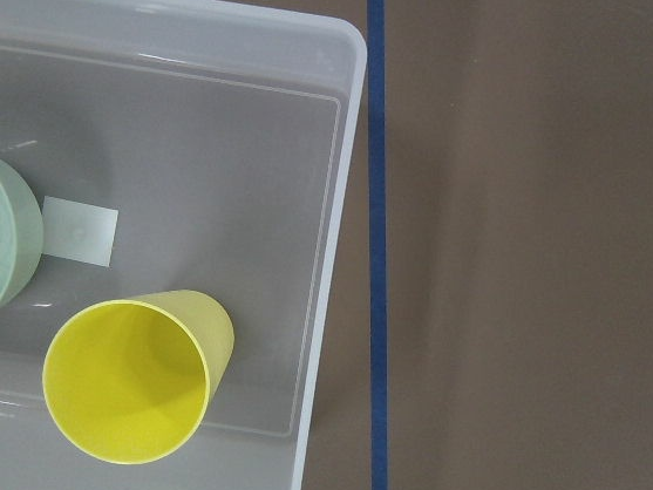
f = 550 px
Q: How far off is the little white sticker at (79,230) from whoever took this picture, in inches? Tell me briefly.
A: The little white sticker at (79,230) is at a depth of 12.9 in.
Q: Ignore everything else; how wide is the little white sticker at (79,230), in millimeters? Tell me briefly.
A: The width of the little white sticker at (79,230) is 43 mm.
